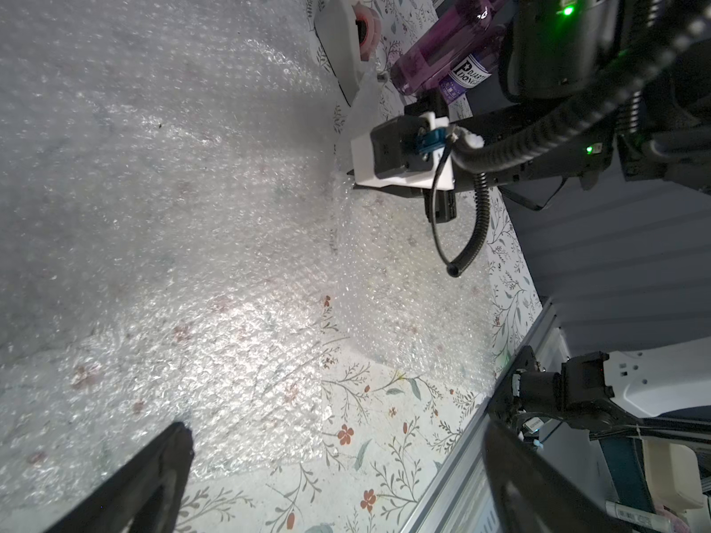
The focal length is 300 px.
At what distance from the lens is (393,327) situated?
364mm

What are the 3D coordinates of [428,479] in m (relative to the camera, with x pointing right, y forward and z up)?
(0.082, 0.349, -0.228)

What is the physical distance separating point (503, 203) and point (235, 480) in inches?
26.68

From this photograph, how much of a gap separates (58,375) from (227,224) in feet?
0.472

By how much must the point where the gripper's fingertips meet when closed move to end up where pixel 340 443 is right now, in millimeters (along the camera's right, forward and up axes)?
(-8, 186, -105)

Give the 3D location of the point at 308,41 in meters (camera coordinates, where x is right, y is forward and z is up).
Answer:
(-0.060, 0.370, 0.263)

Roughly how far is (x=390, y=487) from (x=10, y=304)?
1.110ft

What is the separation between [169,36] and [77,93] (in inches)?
3.87

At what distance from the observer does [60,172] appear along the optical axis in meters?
0.182

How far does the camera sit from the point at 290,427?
252mm

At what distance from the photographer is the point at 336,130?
14.55 inches

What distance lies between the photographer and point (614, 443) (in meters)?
0.733

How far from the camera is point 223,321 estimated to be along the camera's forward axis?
23.3 centimetres

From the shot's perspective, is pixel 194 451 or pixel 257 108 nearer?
pixel 194 451

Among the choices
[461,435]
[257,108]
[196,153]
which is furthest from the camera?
[461,435]

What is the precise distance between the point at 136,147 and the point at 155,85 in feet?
0.190

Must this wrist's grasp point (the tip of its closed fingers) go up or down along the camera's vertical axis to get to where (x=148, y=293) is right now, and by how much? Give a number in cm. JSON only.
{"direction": "up", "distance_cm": 3.2}

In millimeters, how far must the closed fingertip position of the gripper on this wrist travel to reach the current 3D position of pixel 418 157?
161

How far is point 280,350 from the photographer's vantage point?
260 mm

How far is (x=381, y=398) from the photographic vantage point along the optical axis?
32.8cm

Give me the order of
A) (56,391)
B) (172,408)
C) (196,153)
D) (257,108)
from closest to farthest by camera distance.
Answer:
(56,391) → (172,408) → (196,153) → (257,108)

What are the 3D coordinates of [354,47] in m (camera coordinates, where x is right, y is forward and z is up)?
(-0.003, 0.371, 0.254)

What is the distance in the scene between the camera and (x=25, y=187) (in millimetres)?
169

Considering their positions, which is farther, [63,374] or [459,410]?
[459,410]

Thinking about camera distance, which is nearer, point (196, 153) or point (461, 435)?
point (196, 153)

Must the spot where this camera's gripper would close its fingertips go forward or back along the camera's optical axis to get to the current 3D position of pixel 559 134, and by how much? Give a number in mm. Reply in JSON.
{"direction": "forward", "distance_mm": 22}

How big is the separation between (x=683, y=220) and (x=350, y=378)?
66.8cm
